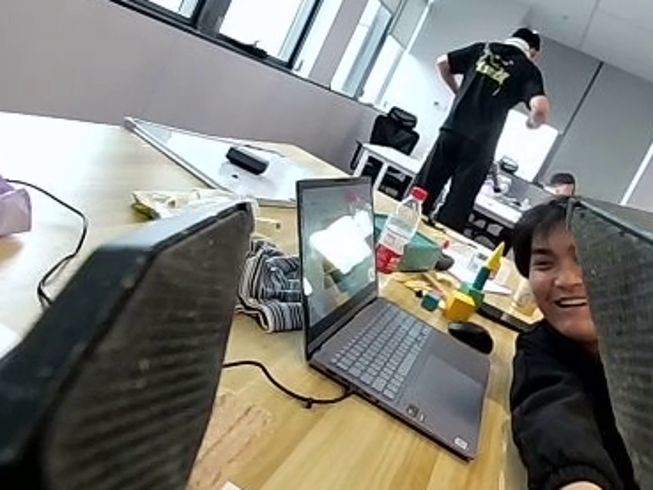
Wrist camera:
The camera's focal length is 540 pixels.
* **viewer distance to the point at x=613, y=359 (centimeters):** 8.2
* **3D distance between the point at x=393, y=232 and the point at x=613, y=359 (centimeters):** 108.1
* **estimated depth of the point at x=289, y=354 (centimeters):** 74.4
* **more distant: the point at x=393, y=338 or the point at x=268, y=478:** point at x=393, y=338
* **the point at x=393, y=232 or the point at x=94, y=390 farther away:** point at x=393, y=232
* **the point at x=176, y=199 range from camera (centimeters):** 104.0
